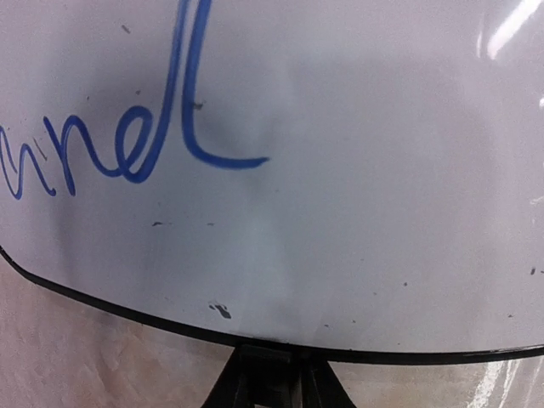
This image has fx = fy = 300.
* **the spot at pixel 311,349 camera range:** 7.6 cm
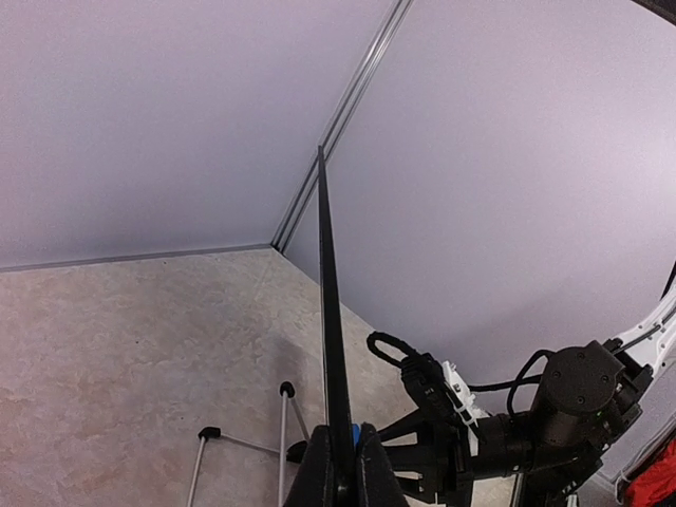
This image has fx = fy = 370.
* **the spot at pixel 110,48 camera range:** 37.2 cm
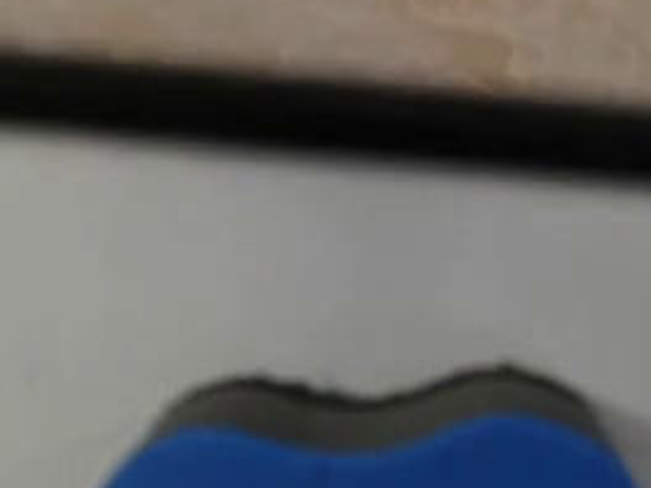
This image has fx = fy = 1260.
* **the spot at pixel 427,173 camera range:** 9.5 cm
